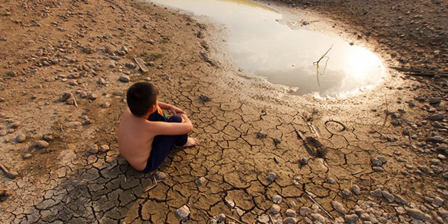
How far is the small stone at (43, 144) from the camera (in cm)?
273.0
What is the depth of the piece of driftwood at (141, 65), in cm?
455.1
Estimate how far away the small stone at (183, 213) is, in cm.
224.0
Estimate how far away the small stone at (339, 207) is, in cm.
237.3
